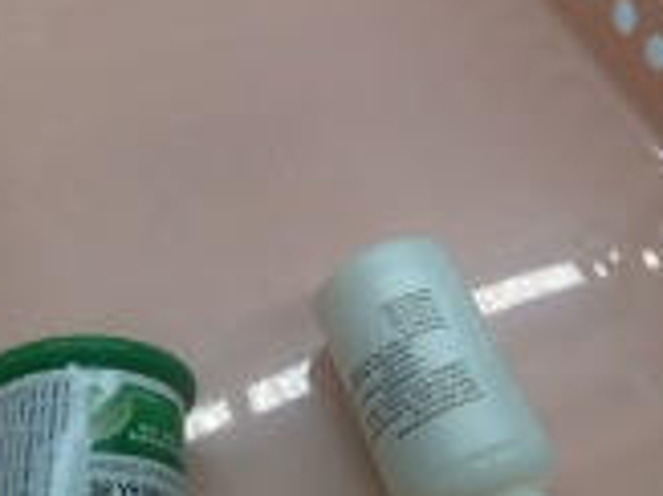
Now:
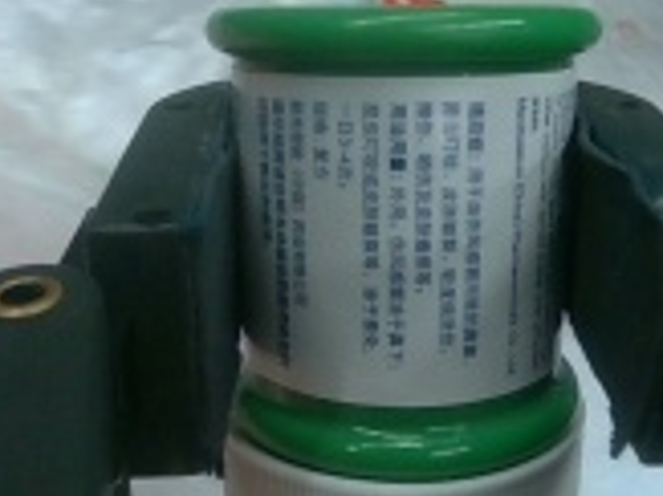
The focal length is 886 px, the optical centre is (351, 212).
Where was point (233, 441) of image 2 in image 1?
on the gripper
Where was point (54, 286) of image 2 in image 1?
on the gripper
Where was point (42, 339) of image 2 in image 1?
on the gripper
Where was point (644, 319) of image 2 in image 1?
on the gripper
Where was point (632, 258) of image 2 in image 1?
on the gripper
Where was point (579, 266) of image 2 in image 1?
on the gripper
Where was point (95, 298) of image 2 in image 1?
on the gripper
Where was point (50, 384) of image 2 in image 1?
on the gripper
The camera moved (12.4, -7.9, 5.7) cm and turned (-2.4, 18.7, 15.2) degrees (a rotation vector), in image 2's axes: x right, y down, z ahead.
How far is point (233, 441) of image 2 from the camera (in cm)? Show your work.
Same point in image 1: it moves with the camera, so can't triangulate
Estimated depth ~ 9.3 cm
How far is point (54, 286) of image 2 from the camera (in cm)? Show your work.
Same point in image 1: it moves with the camera, so can't triangulate
Estimated depth ~ 7.4 cm
